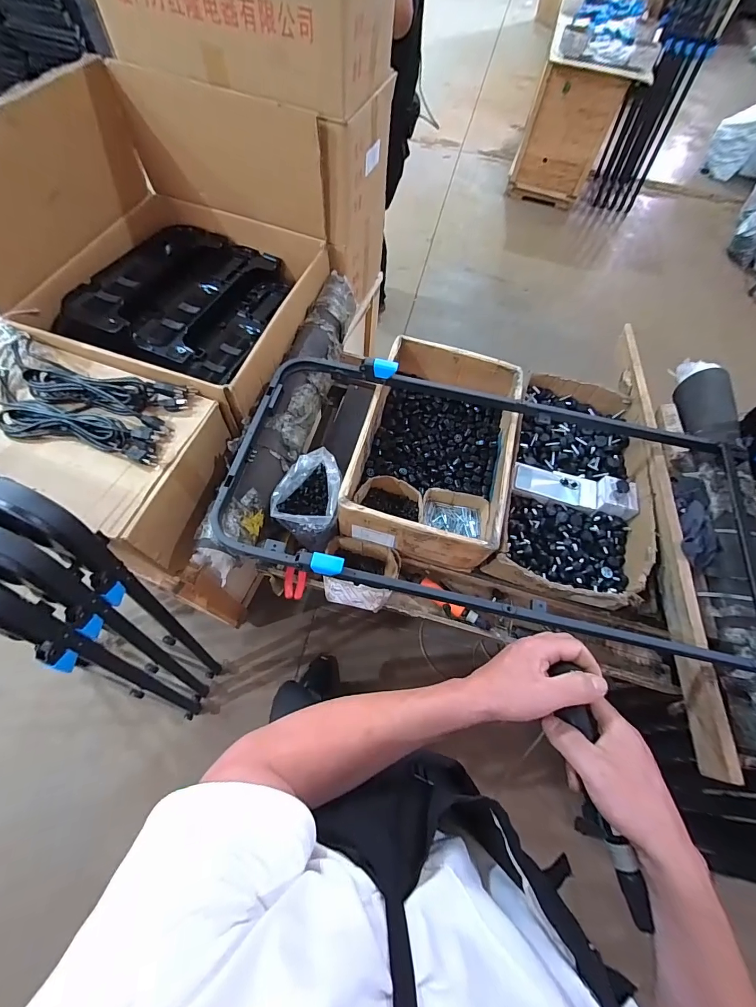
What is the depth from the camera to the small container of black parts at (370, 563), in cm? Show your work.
Opposite edges: (322, 579), (391, 595)
Actual size across the line of sight ≈ 16.4 cm
Size in pixels = √((391 − 322)² + (595 − 579)²) = 71 px
Focal length ≈ 380 px
Distance from the camera = focal length × actual size ÷ size in pixels = 380 × 16.4 ÷ 71 = 87.8 cm
